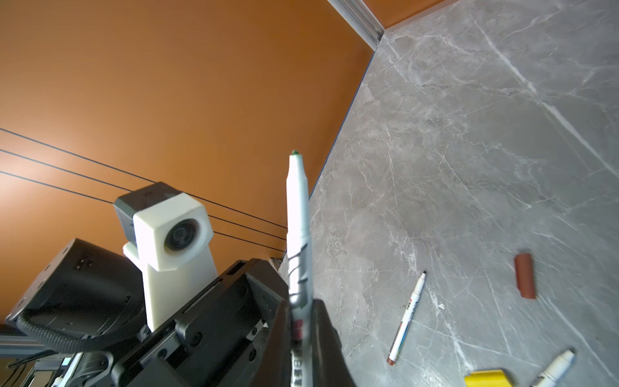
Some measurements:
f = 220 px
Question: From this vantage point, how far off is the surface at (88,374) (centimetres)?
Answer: 15.6 centimetres.

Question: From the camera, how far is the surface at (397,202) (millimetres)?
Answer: 391 millimetres.

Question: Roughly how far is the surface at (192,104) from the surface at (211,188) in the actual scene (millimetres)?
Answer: 197 millimetres.

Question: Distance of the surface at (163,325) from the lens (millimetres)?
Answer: 132 millimetres.

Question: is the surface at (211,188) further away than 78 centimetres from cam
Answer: No.

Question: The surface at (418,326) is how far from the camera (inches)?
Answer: 11.7 inches.

